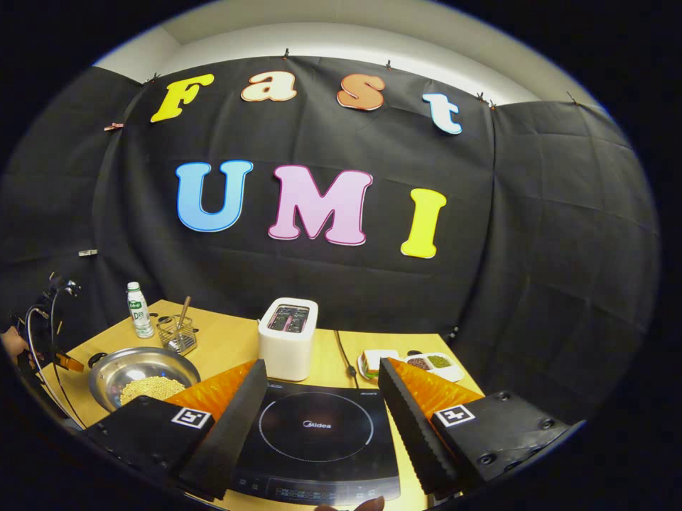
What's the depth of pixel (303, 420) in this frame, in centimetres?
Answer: 30.5 centimetres
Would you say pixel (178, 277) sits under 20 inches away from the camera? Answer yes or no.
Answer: no
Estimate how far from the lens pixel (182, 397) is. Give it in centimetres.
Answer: 7.0 centimetres
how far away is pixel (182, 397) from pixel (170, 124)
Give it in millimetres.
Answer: 1108 millimetres
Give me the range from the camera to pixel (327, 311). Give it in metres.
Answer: 0.898 metres
